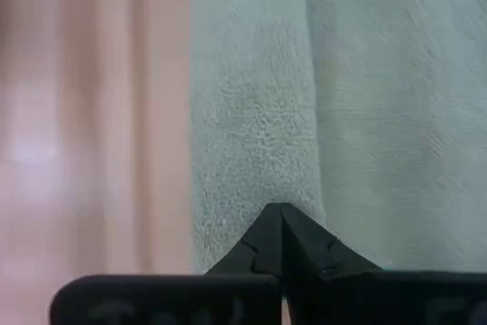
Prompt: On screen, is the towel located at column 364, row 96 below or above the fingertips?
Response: Above.

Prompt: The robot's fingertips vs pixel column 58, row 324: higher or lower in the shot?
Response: Higher.

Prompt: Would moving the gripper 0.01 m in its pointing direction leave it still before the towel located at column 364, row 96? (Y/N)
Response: Y.

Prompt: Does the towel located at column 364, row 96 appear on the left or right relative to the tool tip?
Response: right

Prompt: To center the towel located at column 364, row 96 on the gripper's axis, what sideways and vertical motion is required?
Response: Right: 0.037 m, up: 0.040 m.

